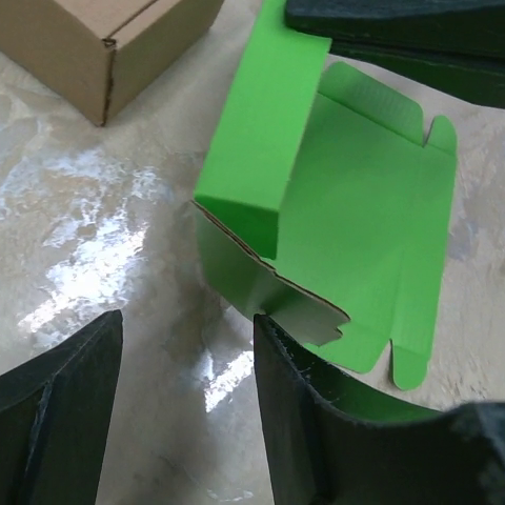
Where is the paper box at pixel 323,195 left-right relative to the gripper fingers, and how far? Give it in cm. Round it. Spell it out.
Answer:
right: seven centimetres
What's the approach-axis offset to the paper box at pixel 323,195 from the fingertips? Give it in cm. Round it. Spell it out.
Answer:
nine centimetres
